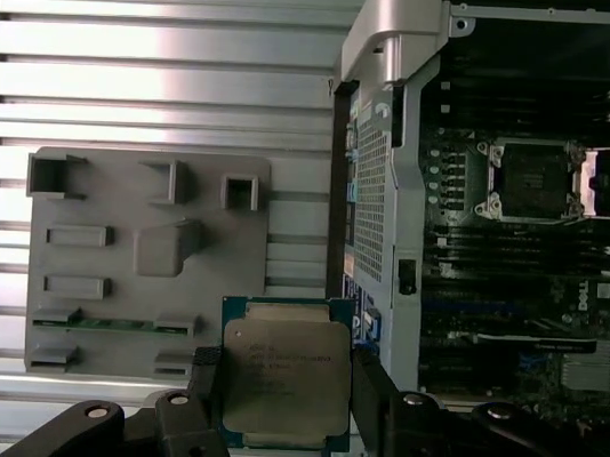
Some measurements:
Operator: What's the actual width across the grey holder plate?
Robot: 0.217 metres
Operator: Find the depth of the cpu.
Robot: 0.151 metres
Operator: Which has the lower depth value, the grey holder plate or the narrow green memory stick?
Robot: The grey holder plate
